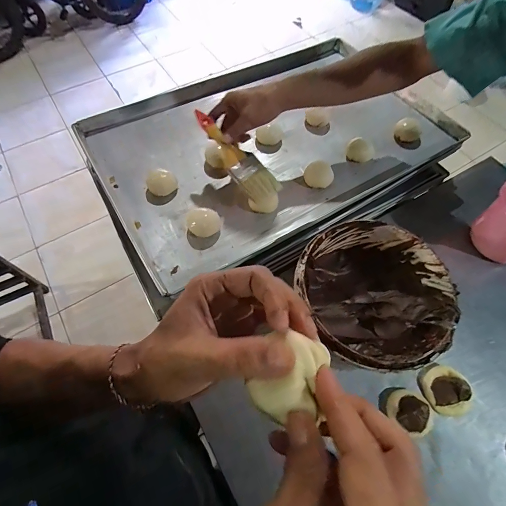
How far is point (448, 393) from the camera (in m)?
0.515
